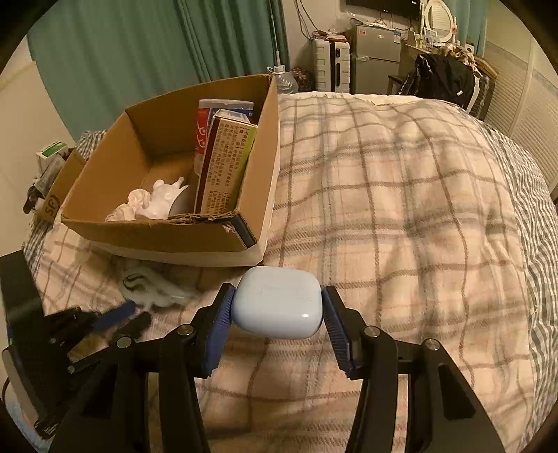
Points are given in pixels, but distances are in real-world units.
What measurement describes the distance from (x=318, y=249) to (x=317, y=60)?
171.6 cm

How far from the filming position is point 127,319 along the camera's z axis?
0.165 m

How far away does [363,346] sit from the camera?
6.7cm

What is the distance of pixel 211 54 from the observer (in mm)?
1467

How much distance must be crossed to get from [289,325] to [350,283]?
0.301 feet

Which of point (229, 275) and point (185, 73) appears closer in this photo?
point (229, 275)

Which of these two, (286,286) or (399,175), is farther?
(399,175)

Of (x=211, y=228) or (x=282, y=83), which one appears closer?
(x=211, y=228)

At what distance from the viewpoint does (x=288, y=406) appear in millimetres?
126

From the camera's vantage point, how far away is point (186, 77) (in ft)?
4.688

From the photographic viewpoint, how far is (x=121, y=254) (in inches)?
7.75

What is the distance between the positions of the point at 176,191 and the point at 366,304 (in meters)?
0.229

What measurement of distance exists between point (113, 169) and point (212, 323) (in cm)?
26.8

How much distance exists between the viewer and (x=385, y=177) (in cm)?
20.5

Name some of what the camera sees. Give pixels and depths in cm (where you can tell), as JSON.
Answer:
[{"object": "pale blue case", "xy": [277, 307], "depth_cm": 10.1}, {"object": "smaller box", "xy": [58, 195]}, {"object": "upright carton", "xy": [227, 167], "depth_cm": 13.8}, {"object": "red-and-white tube", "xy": [202, 129], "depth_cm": 19.0}, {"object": "blanket", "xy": [401, 195], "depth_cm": 19.8}]

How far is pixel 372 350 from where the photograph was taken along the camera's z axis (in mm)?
61

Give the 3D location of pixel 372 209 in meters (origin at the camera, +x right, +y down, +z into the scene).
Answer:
(0.093, -0.024, 0.199)

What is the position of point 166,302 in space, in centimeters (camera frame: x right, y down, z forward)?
(-11.7, 7.1, 19.4)
